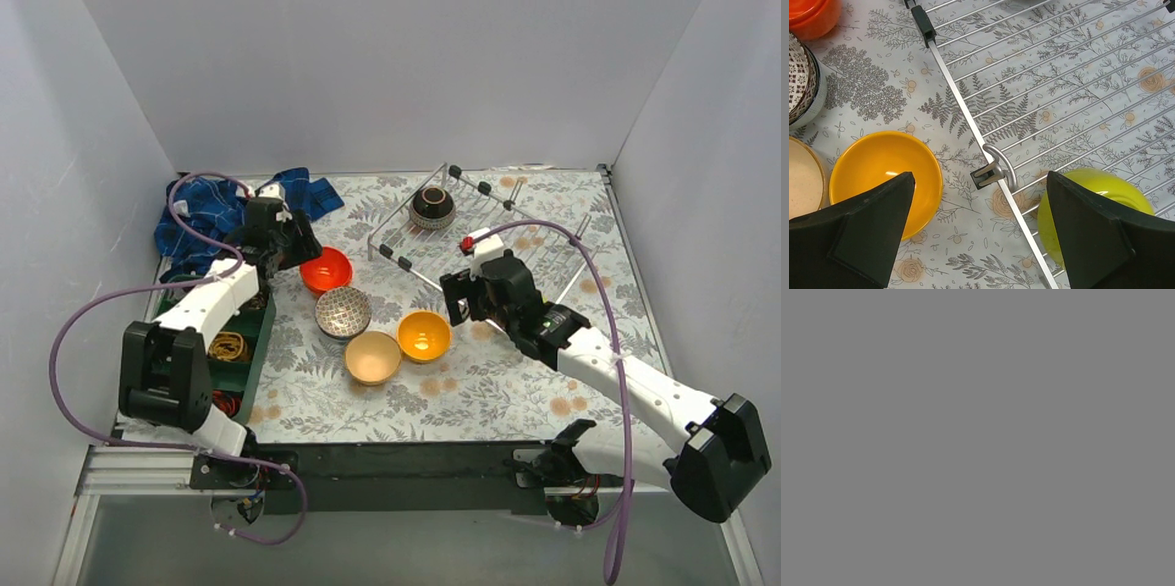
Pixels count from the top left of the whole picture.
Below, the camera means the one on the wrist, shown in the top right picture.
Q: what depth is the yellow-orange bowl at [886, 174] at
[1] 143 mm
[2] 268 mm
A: [2] 268 mm
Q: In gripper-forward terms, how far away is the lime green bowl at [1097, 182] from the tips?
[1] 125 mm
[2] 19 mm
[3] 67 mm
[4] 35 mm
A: [4] 35 mm
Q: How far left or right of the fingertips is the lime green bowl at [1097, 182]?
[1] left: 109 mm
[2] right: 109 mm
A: [2] right: 109 mm
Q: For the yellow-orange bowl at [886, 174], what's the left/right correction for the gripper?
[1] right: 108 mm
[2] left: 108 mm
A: [2] left: 108 mm
